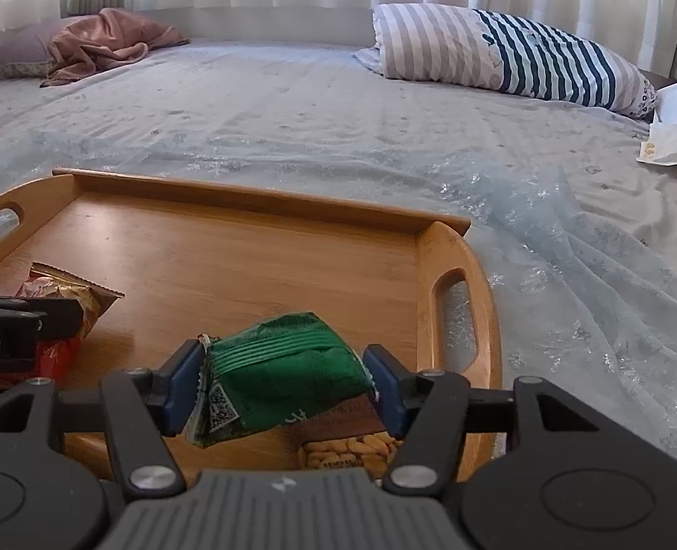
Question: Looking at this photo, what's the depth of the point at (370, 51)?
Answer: 120.0 cm.

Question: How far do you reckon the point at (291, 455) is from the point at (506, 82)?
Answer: About 109.7 cm, straight-line.

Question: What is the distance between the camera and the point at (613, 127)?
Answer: Somewhere near 86.5 cm.

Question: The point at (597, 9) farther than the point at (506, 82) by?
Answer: 20.3 cm behind.

